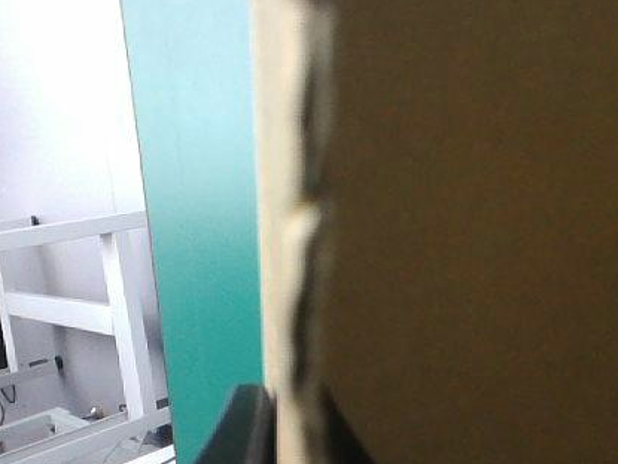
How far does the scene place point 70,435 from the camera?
2.215 meters

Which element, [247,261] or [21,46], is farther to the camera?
[21,46]

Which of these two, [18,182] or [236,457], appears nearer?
[236,457]

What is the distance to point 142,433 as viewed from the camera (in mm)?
2196

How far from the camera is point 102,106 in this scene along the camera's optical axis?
2.319m

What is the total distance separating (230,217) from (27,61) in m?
2.494

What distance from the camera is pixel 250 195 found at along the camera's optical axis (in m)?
0.434

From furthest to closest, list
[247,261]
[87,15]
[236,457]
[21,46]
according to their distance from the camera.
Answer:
[21,46]
[87,15]
[247,261]
[236,457]

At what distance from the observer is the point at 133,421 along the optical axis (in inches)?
85.88

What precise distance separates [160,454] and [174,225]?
5.067 ft

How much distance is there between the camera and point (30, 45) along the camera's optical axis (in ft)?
8.639

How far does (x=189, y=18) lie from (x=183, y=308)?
0.198 metres

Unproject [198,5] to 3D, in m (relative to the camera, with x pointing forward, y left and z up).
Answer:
(0.444, 0.066, 0.137)

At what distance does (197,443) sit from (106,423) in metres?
1.865

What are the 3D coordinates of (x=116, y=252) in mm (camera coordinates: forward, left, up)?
(2105, 555, -58)

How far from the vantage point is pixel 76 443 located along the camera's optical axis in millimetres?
2167

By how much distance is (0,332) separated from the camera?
10.357 feet

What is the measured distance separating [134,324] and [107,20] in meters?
0.919

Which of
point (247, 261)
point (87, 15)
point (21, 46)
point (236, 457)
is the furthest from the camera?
point (21, 46)

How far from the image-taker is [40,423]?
2.874 m

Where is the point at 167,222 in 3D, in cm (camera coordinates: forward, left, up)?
(51.4, 10.0, 0.7)

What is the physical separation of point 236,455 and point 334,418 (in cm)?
1.7

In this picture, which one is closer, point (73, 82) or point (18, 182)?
point (73, 82)
